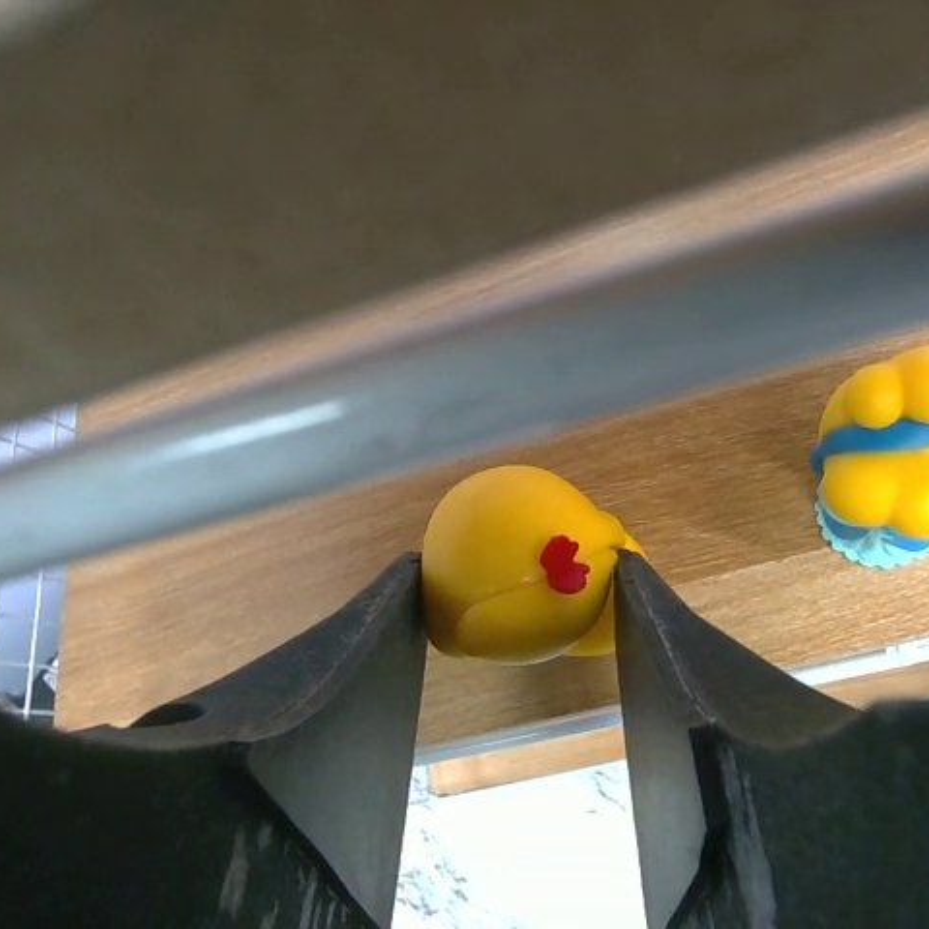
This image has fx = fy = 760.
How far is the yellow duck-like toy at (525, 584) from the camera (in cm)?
13.3
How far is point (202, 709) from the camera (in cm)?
7.6
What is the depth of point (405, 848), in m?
0.413
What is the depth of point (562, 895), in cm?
38.4
